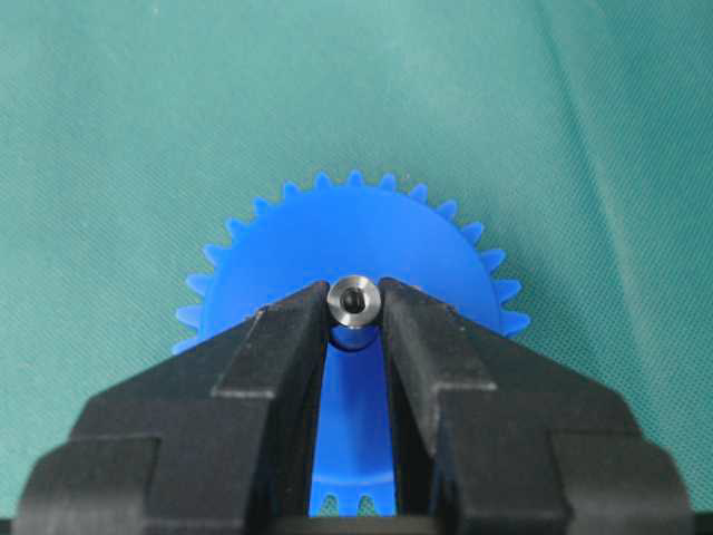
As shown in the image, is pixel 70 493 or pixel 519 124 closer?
pixel 70 493

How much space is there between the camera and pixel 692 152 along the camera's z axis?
221 mm

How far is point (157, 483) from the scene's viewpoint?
0.237 ft

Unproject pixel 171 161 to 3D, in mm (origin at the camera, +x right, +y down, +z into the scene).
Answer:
(-56, -36, 223)

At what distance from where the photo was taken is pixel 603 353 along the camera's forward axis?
8.11 inches

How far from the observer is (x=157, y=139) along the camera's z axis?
8.87 inches

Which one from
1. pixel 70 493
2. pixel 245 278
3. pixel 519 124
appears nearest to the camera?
pixel 70 493

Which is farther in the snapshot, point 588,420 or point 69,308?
point 69,308

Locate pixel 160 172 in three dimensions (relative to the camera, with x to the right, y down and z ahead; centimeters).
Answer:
(-5.9, -3.3, 22.2)

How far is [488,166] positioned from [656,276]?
5.9 centimetres

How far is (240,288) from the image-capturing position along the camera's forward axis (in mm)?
179

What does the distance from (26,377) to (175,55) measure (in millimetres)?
110

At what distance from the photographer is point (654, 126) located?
0.223 m

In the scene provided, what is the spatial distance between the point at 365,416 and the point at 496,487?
0.098m

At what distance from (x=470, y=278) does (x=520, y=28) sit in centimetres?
10.0

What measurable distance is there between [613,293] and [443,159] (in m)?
0.064

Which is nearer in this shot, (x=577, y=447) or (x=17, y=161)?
(x=577, y=447)

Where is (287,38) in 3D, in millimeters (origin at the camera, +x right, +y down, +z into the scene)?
(-21, -77, 233)

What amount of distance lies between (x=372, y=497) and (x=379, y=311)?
47 mm

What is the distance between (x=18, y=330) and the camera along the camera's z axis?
0.211 meters

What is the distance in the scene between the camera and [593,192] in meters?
0.218

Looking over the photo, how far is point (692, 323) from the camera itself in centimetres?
20.8

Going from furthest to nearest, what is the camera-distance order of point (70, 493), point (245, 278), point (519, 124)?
1. point (519, 124)
2. point (245, 278)
3. point (70, 493)
